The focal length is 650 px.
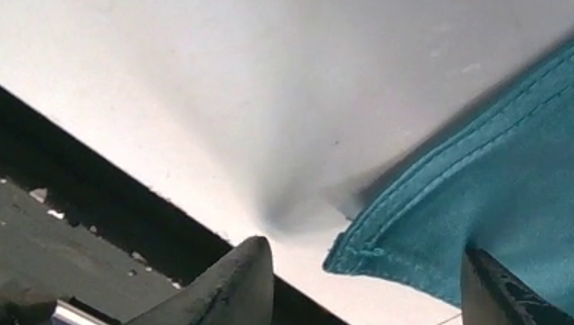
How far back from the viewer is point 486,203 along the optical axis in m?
0.130

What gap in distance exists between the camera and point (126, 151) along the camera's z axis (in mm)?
140

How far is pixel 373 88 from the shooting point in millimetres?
112

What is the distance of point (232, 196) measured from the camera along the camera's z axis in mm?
146

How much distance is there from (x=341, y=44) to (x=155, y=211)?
0.081m

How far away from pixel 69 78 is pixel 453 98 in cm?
7.1

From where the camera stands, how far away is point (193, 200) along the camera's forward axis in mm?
150

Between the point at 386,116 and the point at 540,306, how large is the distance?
0.042 meters

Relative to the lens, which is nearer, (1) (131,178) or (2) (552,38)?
(2) (552,38)

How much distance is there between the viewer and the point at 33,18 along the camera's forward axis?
116 millimetres

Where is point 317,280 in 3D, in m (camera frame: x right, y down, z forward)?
(0.009, 0.031, 0.169)

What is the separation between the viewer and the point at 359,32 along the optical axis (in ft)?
0.340

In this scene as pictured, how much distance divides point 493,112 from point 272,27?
4.0 centimetres

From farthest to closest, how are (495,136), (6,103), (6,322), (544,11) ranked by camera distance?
(6,322), (6,103), (495,136), (544,11)

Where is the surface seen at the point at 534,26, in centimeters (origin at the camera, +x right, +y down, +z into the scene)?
(3.8, -2.1, 9.5)

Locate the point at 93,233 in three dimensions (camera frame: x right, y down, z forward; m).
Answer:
(-0.047, 0.018, 0.167)

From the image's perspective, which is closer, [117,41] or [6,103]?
[117,41]

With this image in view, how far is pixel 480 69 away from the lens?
0.104 meters

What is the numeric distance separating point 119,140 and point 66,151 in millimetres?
23

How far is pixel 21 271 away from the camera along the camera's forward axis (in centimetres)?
18.9

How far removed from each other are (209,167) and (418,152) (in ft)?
0.146

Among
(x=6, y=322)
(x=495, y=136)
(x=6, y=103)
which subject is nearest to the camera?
(x=495, y=136)

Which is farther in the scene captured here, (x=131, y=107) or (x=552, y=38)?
(x=131, y=107)
